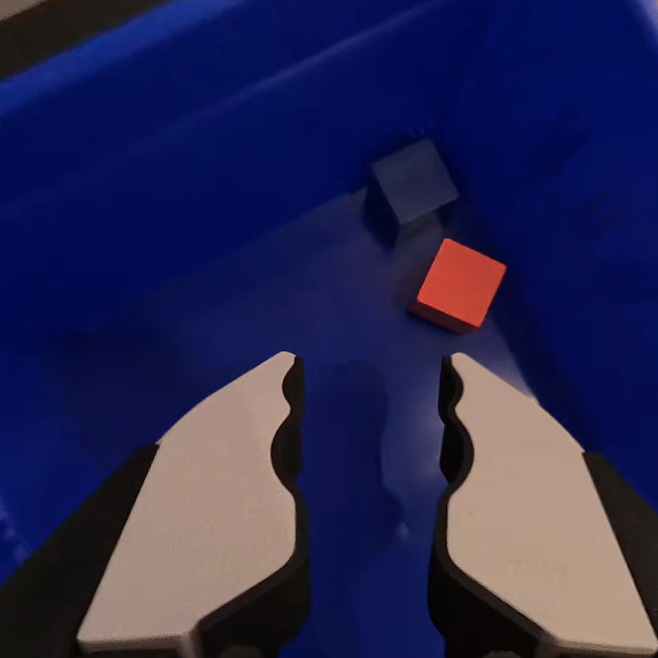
[request] what is distance of the spot at x=32, y=291 to the camera
Answer in millimeters.
[reply] roughly 170mm
[request] what is distance of the spot at x=409, y=422 to the camera
Answer in millimeters.
[reply] roughly 197mm
[request] what is distance of the spot at x=205, y=414 to the camera
Answer in millimeters.
[reply] roughly 103mm
[request] what is distance of the spot at x=101, y=363 to the camera
Answer in millimeters.
[reply] roughly 207mm
[request] what is distance of the spot at x=656, y=81 to the camera
Answer in millimeters.
[reply] roughly 112mm
[request] what is distance of the spot at x=136, y=53 to the camera
Answer in millimeters.
[reply] roughly 116mm
